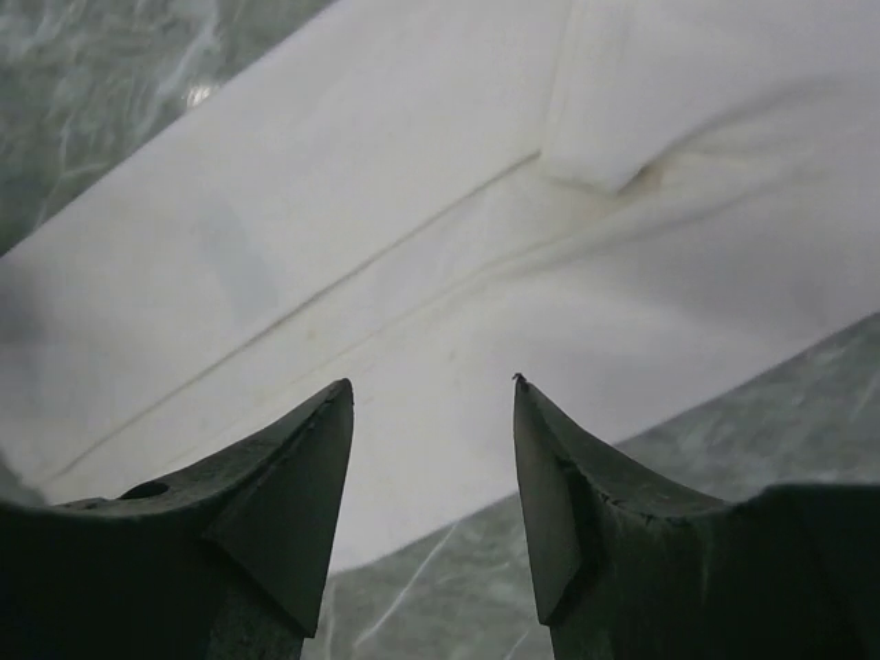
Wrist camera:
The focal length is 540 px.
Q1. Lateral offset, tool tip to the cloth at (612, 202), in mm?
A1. Just about 81 mm right.

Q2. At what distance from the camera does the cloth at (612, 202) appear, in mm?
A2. Its depth is about 255 mm.

